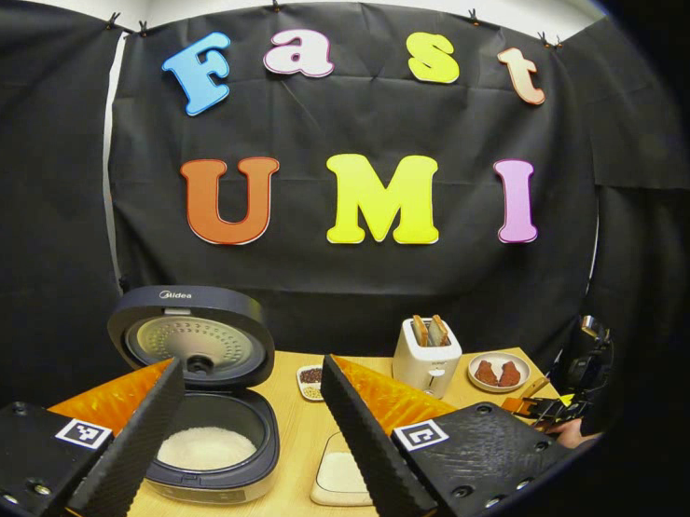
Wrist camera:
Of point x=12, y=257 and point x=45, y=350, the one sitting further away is point x=45, y=350.
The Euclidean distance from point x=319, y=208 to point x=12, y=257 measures 932 mm.
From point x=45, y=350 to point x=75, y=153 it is 745 mm.
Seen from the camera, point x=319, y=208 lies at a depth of 847 mm.
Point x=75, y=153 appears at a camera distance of 577 mm.
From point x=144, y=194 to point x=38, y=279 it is 484 mm.
